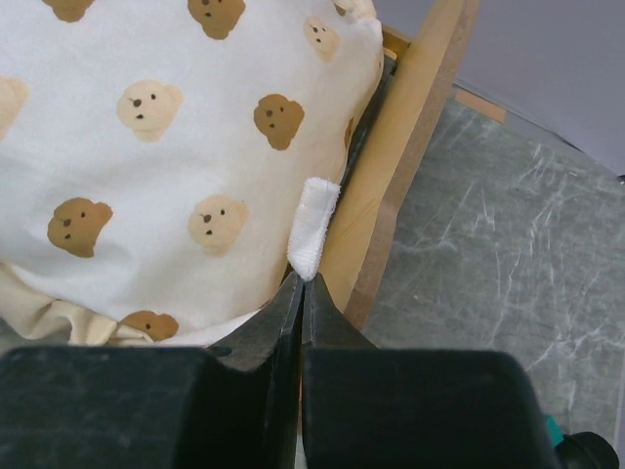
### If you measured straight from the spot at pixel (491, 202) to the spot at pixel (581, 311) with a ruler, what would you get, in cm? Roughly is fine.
It's about 17 cm.

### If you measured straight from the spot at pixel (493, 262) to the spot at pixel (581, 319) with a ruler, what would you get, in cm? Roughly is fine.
It's about 13 cm.

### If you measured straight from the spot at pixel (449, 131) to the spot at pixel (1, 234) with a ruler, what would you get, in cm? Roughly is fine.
It's about 46 cm.

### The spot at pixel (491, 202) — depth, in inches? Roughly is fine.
Roughly 19 in from the viewpoint.

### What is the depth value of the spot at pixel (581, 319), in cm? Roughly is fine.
That's 45 cm.

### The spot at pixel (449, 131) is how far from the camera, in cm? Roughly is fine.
It's roughly 49 cm from the lens.

